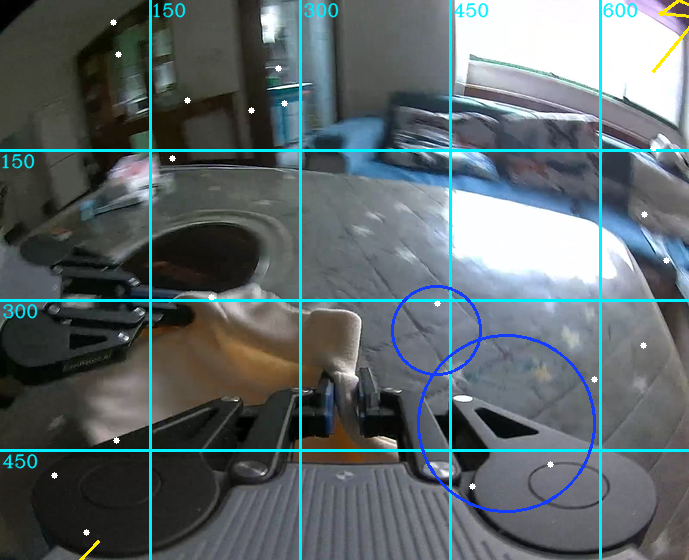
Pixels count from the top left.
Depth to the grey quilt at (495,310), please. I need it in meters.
0.3 metres

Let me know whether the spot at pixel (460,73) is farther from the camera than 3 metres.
no

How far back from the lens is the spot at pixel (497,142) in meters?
1.5 metres

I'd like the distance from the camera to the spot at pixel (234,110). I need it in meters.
2.2 metres

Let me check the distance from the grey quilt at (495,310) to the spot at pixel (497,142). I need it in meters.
1.7 metres

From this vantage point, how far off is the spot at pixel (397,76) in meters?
1.7 metres

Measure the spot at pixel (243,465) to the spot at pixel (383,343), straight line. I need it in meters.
0.2 metres

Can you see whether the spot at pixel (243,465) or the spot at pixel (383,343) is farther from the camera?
the spot at pixel (383,343)

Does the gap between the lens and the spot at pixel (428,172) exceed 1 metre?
yes

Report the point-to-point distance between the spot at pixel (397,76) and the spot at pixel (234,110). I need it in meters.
1.4 metres

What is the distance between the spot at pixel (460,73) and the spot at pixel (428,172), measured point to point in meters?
0.9 metres

